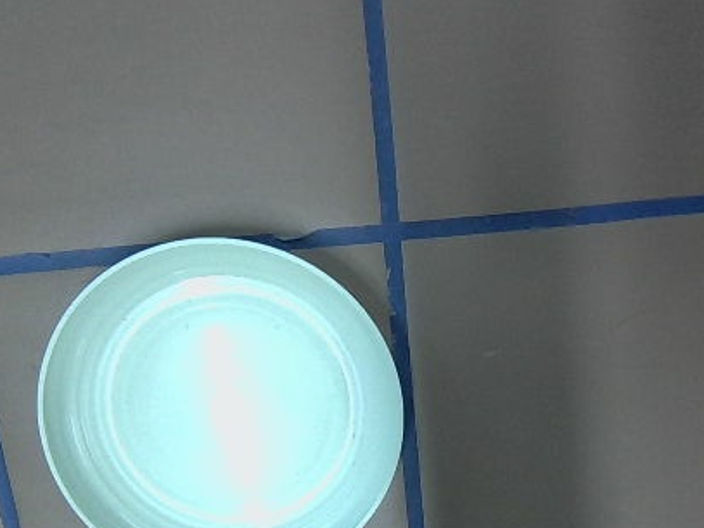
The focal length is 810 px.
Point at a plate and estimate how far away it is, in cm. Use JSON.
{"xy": [220, 399], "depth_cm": 45.8}
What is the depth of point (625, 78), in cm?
43.1
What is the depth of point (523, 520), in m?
0.493
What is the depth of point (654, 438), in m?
0.483
